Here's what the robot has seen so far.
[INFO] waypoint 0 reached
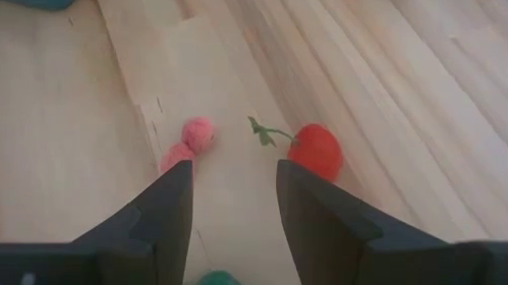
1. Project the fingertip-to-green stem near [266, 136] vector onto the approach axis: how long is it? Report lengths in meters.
Around 0.14 m
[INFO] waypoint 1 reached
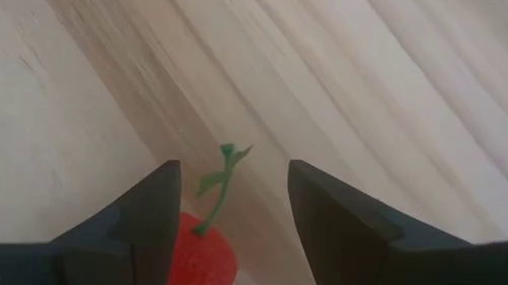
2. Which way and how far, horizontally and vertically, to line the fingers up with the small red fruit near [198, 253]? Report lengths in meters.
Left by 0.01 m, down by 0.05 m
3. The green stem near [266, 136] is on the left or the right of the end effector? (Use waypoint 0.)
Right
